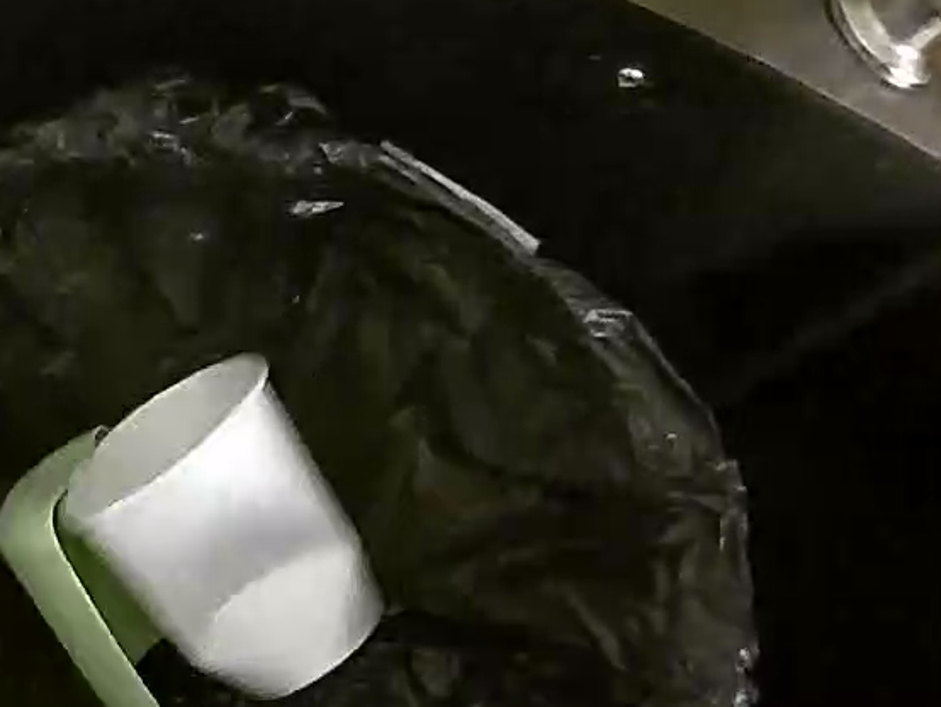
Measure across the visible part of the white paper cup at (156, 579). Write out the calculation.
Physical size ≈ 9.6 cm
Edges: (54, 635), (328, 488)
Size in pixels = √((328 − 54)² + (635 − 488)²) = 311 px
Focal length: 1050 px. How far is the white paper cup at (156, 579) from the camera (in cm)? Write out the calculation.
Distance = focal length × physical size ÷ size in pixels = 1050 × 9.6 ÷ 311 = 32.4 cm
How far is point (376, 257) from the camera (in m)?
0.289
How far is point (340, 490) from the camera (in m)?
0.340
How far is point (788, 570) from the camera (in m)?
0.345
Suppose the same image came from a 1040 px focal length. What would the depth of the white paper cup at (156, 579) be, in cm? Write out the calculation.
Distance = focal length × physical size ÷ size in pixels = 1040 × 9.6 ÷ 311 = 32.1 cm
